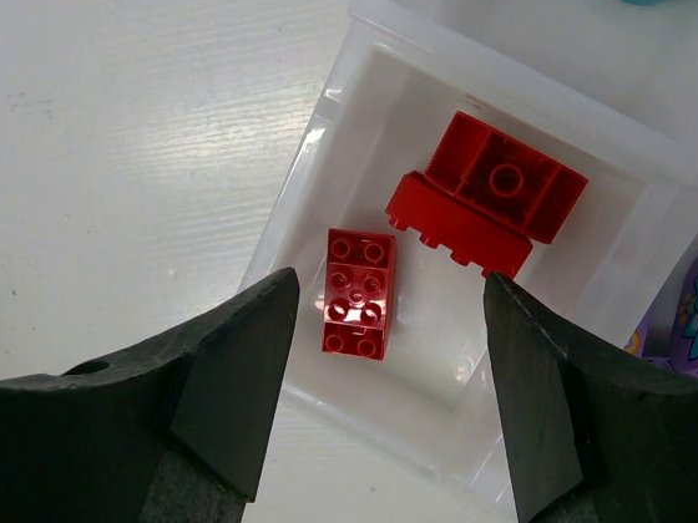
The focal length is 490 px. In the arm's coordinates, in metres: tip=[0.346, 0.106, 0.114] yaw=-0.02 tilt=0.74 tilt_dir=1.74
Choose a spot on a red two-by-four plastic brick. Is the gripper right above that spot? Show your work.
Red two-by-four plastic brick: at (362, 258)
Spot straight below the gripper: (419, 245)
Error right in the image ~ -0.031 m
Error up in the image ~ -0.011 m
Image right, in the arm's axes = (cos(yaw), sin(yaw)) = (cos(-0.02), sin(-0.02)) = (1.000, -0.020)
Image up, in the arm's axes = (-sin(yaw), cos(yaw)) = (0.020, 1.000)
Move = error right * image right + error up * image up = -0.031 * (1.000, -0.020) + (-0.011) * (0.020, 1.000) = (-0.031, -0.010) m
Target = tip + move = (0.346, 0.106) + (-0.031, -0.010) = (0.315, 0.096) m
Length of the move = sqrt((-0.031)**2 + (-0.010)**2) = 0.033 m
Lined up (within 0.02 m)? 0.033 >= 0.02, so no
